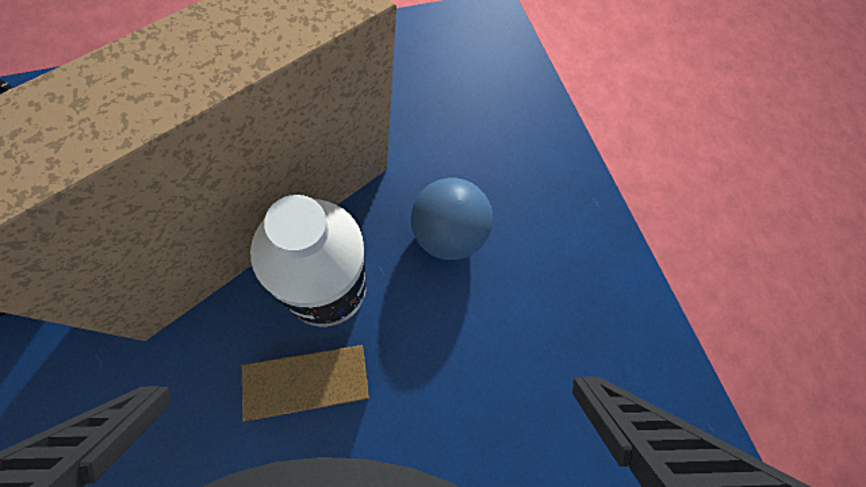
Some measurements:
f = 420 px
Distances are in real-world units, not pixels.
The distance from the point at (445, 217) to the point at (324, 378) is 0.144 metres.
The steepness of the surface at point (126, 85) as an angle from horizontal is 0°.
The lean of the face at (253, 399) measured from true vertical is 90°.
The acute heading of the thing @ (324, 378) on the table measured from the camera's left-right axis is 10°.
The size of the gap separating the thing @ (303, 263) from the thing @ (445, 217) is 0.046 metres.
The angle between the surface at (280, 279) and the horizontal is 55°.
